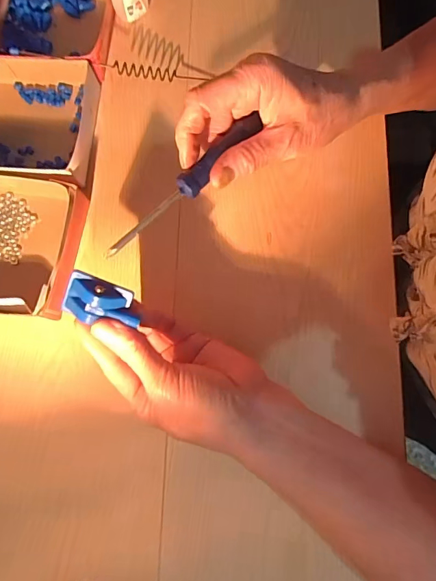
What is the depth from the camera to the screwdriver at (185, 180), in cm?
28.4
